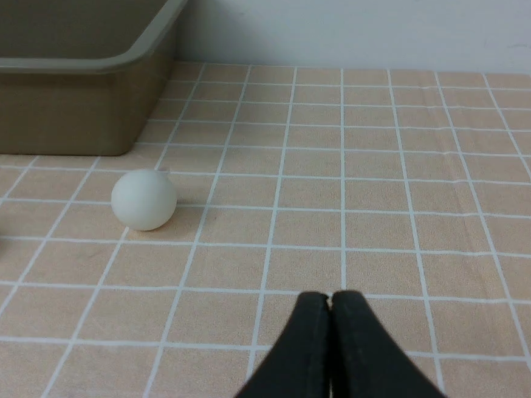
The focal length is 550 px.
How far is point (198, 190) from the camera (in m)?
0.403
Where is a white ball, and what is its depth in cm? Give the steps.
Location: (144, 190)
Endpoints: (111, 200), (176, 200)
Apparent size = 176 - 111 = 65 px
Actual size ≈ 3.9 cm
Distance = focal length · actual size / apparent size = 550 · 3.9 / 65 = 33.0 cm
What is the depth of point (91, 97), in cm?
38.4
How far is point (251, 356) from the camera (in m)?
0.288
